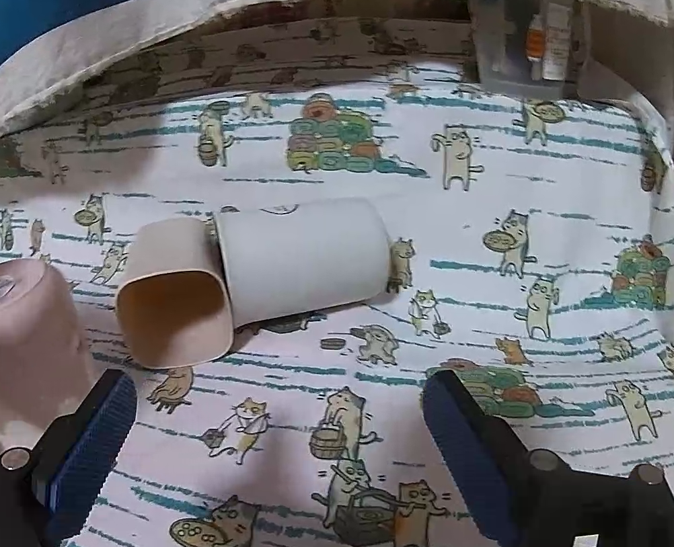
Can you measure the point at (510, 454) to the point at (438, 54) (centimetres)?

42.5

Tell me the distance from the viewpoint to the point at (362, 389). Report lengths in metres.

0.235

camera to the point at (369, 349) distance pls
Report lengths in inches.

10.7

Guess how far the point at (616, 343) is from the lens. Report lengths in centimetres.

27.7

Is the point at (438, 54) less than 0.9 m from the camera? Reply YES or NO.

YES

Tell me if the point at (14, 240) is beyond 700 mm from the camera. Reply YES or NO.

NO

